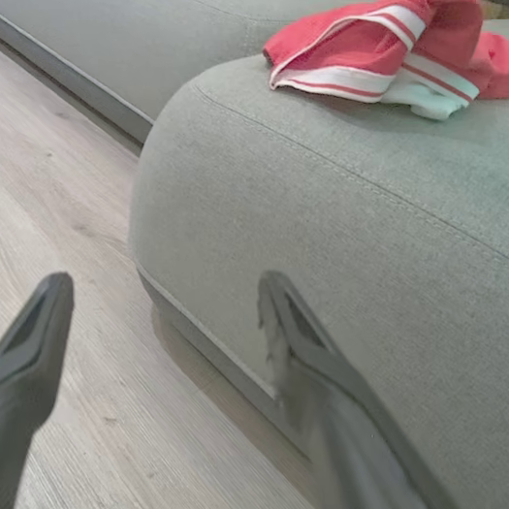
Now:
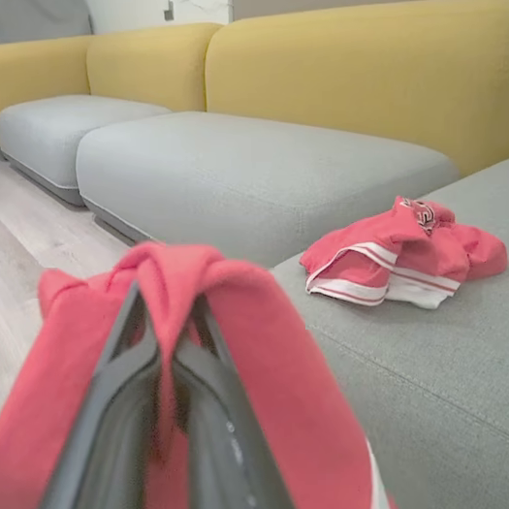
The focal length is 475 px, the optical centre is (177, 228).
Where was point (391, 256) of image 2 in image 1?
[417, 26]
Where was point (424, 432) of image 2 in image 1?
[419, 269]
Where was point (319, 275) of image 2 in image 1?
[291, 65]
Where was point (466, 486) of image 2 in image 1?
[464, 339]
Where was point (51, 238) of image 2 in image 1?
out of view
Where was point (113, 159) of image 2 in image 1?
out of view
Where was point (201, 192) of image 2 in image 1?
out of view
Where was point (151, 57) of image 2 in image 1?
out of view
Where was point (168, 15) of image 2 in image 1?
out of view
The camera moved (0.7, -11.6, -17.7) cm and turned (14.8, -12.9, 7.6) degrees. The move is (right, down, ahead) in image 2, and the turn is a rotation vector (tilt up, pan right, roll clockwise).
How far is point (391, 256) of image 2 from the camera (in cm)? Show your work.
In image 1: (417, 26)
Lens distortion: small
Without the rotation = (417, 26) rotated by (-14.8, 12.9, -7.6) degrees = (517, 103)
Disparity in y = 103 - 256 = -153 px
Pixels from centre = 103 - 228 = -125 px
Depth = (focal length * move down - pixels from centre * move ahead) / disparity = (475 * (-11.6) - (-125) * (-17.7)) / (-153) = (-5510 - 2212.5) / (-153) = -7722.5 / (-153) = 50.5 cm
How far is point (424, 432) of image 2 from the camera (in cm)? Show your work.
In image 1: (419, 269)
Lens distortion: small
Without the rotation = (419, 269) rotated by (-14.8, 12.9, -7.6) degrees = (607, 368)
Disparity in x = 607 - 424 = 183 px
Pixels from centre = 607 - 177 = 430 px
Depth = (focal length * move right - pixels from centre * move ahead) / disparity = (475 * 0.7 - 430 * (-17.7)) / 183 = (332.5 - (-7611)) / 183 = 7943.5 / 183 = 43.4 cm
